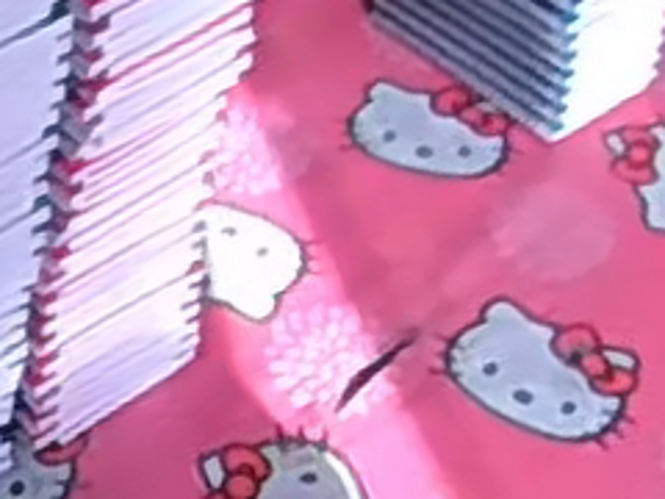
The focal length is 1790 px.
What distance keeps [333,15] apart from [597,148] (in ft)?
0.572

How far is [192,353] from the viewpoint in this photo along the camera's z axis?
2.632ft

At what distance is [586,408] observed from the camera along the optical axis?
84.1 cm

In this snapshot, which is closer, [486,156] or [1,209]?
[1,209]

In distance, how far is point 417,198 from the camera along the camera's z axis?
0.934 m

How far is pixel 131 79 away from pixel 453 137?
34.9cm

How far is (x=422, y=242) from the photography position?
0.906 metres

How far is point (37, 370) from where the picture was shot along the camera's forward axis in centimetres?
72.6

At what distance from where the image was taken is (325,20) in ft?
3.453

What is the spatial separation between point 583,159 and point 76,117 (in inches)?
16.17

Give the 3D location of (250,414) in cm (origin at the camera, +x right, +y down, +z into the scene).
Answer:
(-3.6, 7.3, 80.3)

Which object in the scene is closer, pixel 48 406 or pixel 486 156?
pixel 48 406

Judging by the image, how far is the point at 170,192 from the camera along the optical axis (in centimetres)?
72.8

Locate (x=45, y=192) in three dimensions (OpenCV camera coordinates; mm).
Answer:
(-105, -21, 651)

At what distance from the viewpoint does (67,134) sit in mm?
637

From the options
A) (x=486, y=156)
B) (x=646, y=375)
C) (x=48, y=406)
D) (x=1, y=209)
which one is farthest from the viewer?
(x=486, y=156)

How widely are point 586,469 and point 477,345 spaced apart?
79mm

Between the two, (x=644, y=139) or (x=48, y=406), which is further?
(x=644, y=139)

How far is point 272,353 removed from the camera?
32.70 inches

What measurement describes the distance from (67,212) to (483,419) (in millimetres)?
249

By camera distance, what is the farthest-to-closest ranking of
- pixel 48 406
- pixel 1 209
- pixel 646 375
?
1. pixel 646 375
2. pixel 48 406
3. pixel 1 209

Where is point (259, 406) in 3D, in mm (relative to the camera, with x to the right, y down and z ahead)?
(-33, 70, 808)

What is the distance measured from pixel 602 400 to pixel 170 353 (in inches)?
7.99
